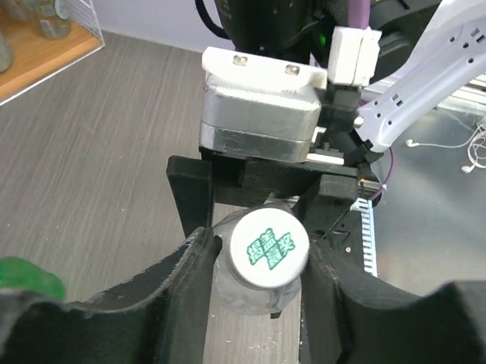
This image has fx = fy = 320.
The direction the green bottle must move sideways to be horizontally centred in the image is right.
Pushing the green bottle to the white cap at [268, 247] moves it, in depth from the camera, closer
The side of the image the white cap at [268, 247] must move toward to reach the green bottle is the left.
